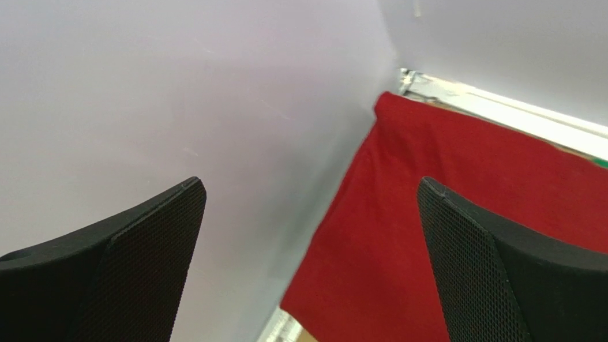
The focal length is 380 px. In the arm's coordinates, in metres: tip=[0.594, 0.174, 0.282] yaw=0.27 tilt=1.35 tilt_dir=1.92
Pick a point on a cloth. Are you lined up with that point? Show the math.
Cloth: pixel (360, 296)
Spot straight below the gripper: (399, 266)
Error right in the picture ≈ -0.037 m
Error up in the picture ≈ -0.025 m
Picture right, in the arm's axes = (cos(yaw), sin(yaw)) = (cos(0.27), sin(0.27)) = (0.964, 0.267)
Picture up, in the arm's axes = (-sin(yaw), cos(yaw)) = (-0.267, 0.964)
Move = error right × picture right + error up × picture up = -0.037 × (0.964, 0.267) + (-0.025) × (-0.267, 0.964) = (-0.029, -0.034) m
Target = tip + move = (0.594, 0.174) + (-0.029, -0.034) = (0.565, 0.140) m
Distance to move = √((-0.029)² + (-0.034)²) = 0.045 m
Lined up (within 0.02 m)? 0.045 ≥ 0.02, so no
